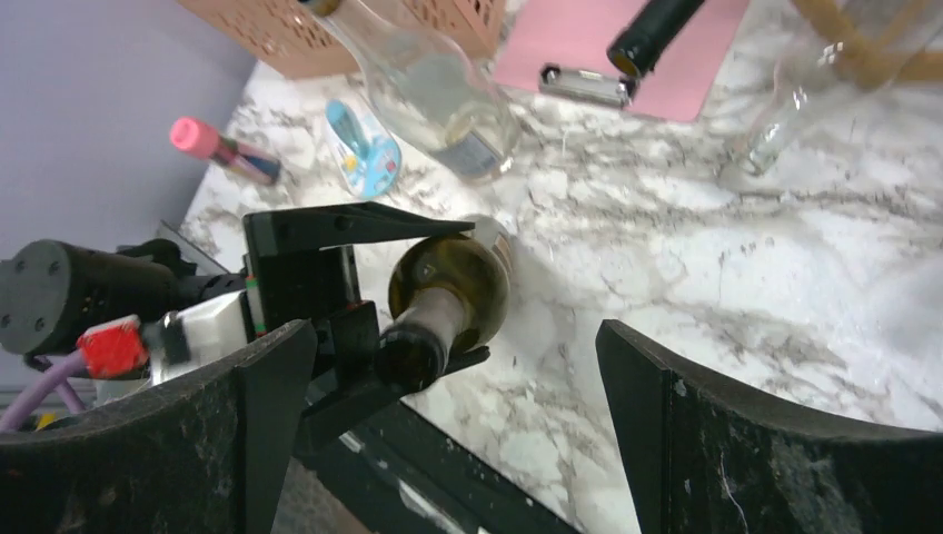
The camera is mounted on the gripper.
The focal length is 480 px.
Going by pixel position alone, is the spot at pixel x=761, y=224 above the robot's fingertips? Yes.
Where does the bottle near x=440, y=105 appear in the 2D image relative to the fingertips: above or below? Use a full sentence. The bottle near x=440, y=105 appears above the fingertips in the 2D image.
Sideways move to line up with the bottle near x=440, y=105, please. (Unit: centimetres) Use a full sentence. With respect to the gripper tips, the lateral displacement of the bottle near x=440, y=105 is 2 cm left.
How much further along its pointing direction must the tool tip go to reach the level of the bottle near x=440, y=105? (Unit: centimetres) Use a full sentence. To be level with the bottle near x=440, y=105, the gripper must still advance 27 cm.
